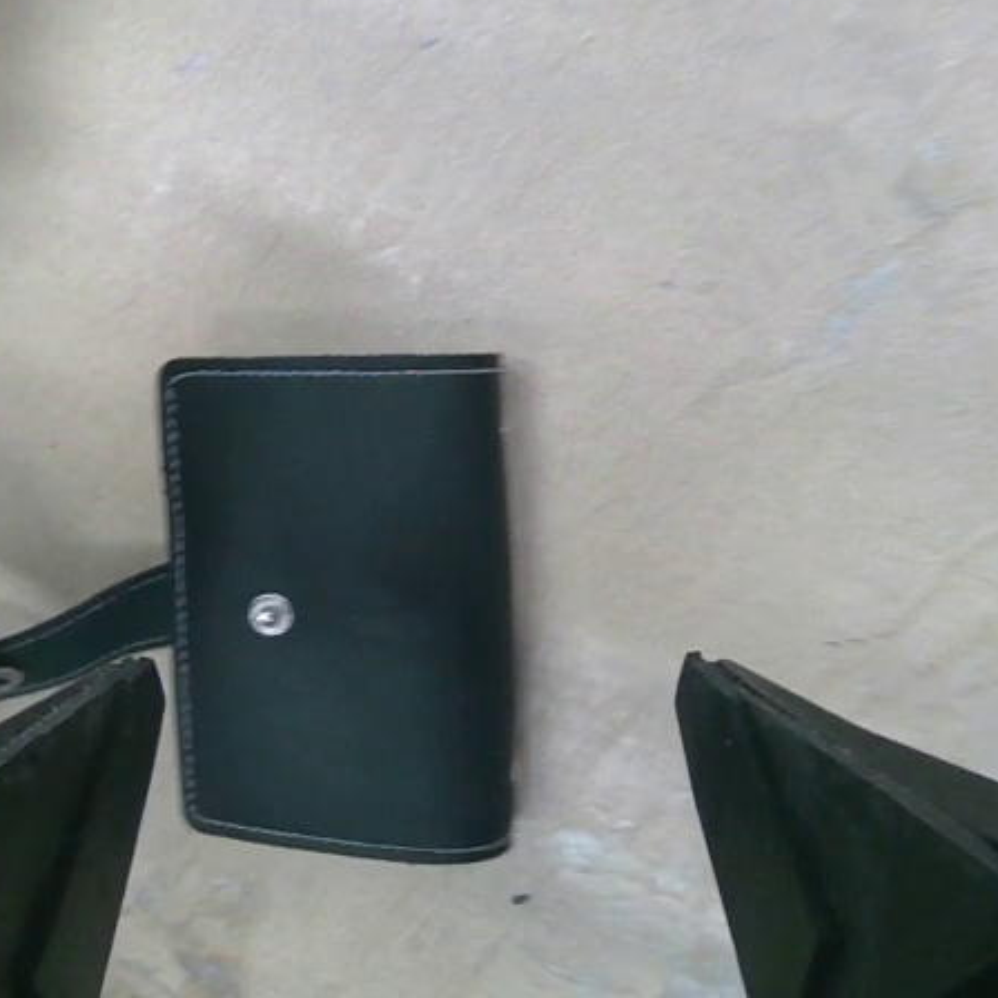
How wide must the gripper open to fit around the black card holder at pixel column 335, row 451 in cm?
Probably around 7.1 centimetres.
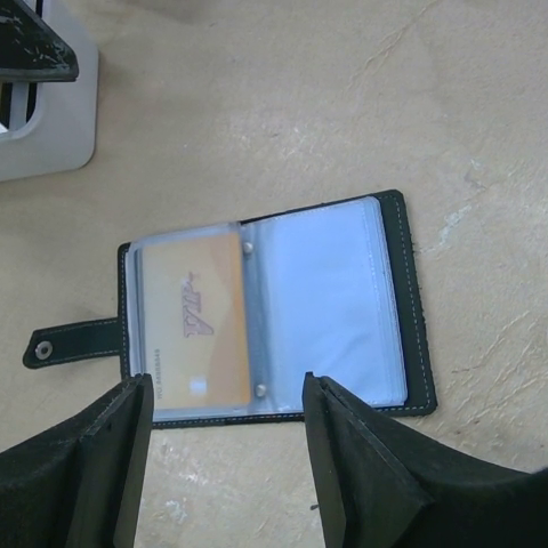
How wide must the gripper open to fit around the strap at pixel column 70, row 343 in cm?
Probably around 2.1 centimetres.
